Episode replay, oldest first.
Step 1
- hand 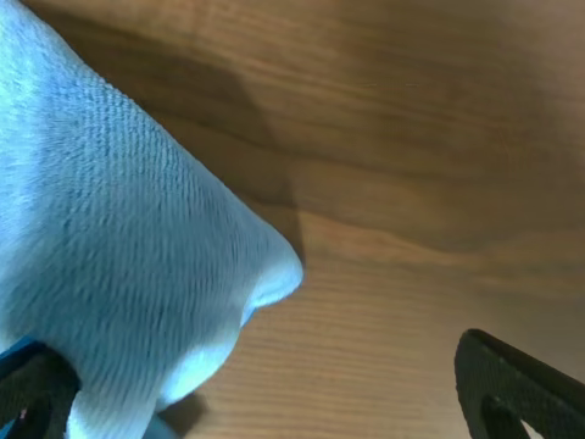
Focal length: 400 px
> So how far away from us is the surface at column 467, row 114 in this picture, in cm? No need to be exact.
22 centimetres
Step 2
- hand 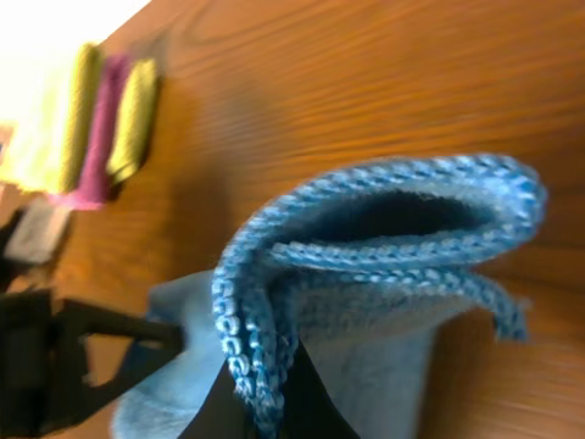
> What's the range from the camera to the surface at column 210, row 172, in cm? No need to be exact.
30 centimetres
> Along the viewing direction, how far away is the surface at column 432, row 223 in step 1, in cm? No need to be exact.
21 centimetres
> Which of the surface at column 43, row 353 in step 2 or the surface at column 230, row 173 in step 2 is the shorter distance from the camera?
The surface at column 43, row 353 in step 2
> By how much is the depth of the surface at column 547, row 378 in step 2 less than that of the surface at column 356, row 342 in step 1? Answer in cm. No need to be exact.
6 centimetres
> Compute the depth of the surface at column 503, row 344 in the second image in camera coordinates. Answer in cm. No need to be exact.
15 centimetres
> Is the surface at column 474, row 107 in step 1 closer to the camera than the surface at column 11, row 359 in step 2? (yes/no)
No
